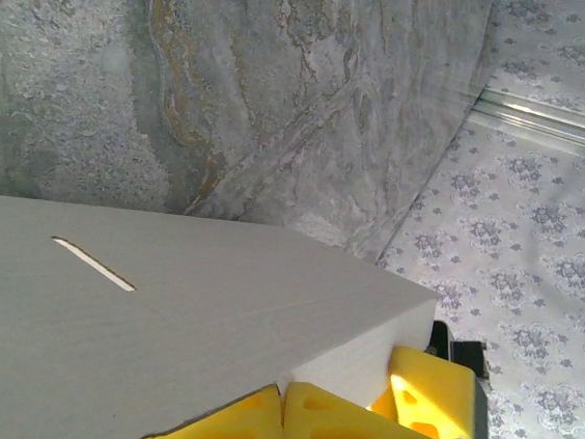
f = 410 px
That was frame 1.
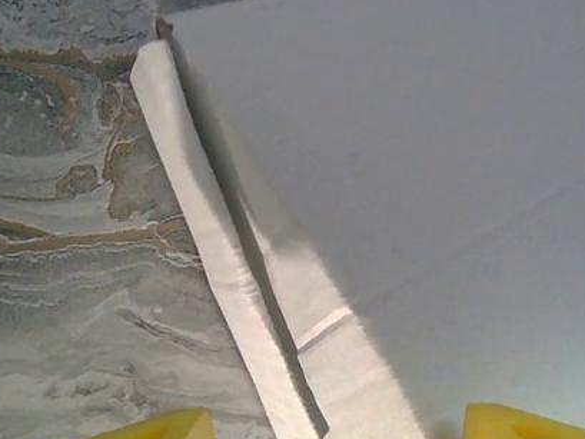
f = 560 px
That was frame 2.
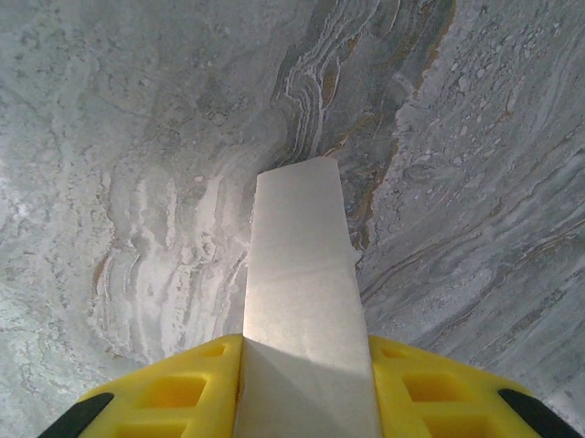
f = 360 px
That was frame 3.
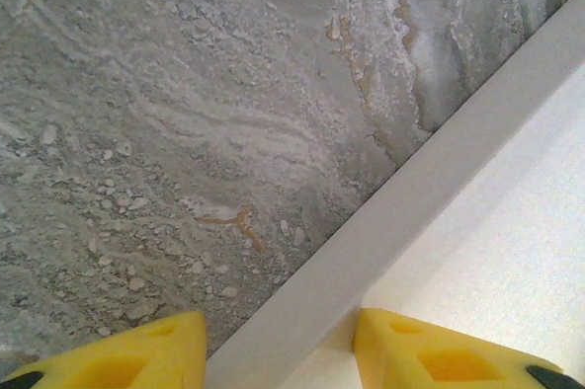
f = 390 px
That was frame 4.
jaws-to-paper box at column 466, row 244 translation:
right by 50 mm, up by 13 mm, forward by 17 mm
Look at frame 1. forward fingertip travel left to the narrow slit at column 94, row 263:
39 mm
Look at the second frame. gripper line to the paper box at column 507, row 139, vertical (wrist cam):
up by 31 mm
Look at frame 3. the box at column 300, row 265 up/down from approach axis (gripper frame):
up by 19 mm
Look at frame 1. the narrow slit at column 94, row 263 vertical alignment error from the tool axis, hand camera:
up by 15 mm
